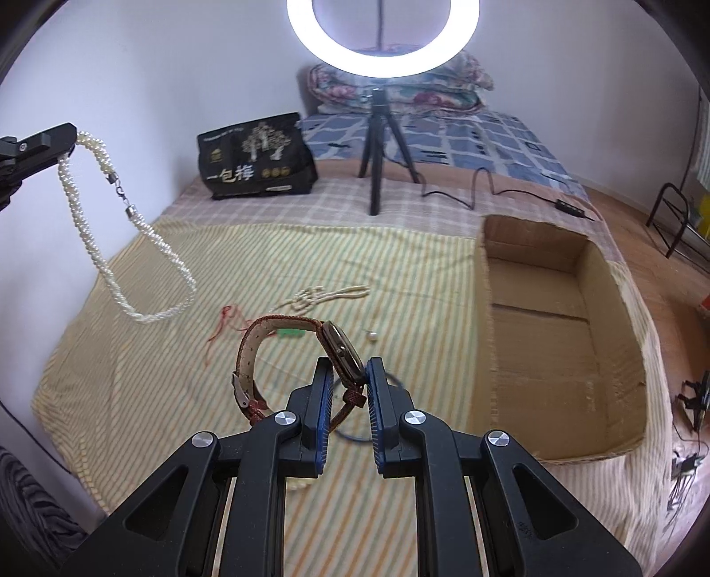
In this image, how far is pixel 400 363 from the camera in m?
0.24

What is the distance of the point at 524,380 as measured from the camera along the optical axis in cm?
20.9

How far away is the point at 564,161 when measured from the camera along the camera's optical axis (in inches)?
44.51

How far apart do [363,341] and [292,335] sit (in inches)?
2.88

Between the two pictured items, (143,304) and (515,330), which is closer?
(515,330)

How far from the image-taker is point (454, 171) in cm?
49.4

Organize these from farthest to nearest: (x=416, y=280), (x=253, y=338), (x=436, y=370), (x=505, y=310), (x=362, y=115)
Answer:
(x=362, y=115) → (x=416, y=280) → (x=505, y=310) → (x=436, y=370) → (x=253, y=338)

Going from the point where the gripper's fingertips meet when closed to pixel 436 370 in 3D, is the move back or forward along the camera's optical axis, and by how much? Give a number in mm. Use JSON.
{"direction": "forward", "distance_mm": 105}

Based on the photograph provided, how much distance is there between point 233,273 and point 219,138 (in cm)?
30.4

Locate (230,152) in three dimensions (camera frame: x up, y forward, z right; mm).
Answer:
(274, 439, -230)

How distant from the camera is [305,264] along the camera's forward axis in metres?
0.34

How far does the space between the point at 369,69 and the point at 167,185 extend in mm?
517

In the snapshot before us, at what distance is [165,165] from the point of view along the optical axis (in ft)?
1.59

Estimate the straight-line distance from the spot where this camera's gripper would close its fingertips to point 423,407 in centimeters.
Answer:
12.1

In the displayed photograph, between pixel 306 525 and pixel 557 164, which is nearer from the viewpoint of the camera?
pixel 306 525

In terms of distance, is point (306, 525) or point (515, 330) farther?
point (515, 330)

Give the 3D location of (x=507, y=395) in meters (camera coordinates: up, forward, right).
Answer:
(-0.090, 0.203, 0.141)

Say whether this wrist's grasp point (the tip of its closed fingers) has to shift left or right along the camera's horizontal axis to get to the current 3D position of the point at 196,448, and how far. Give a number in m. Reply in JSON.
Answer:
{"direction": "left", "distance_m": 0.043}

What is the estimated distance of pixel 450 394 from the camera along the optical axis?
8.59 inches

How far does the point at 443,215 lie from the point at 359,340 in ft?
0.83

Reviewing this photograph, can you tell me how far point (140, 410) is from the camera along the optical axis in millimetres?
222

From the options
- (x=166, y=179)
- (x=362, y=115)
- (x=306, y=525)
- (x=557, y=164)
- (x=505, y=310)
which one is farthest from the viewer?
(x=362, y=115)

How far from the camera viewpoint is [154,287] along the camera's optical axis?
0.34 metres

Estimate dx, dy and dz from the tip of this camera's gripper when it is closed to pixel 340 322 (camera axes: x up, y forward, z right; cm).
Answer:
(0.9, 15.1, -1.0)

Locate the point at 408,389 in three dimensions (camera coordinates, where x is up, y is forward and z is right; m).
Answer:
(-0.082, 0.226, 0.052)

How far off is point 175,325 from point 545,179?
825 mm

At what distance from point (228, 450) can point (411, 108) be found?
1.20m
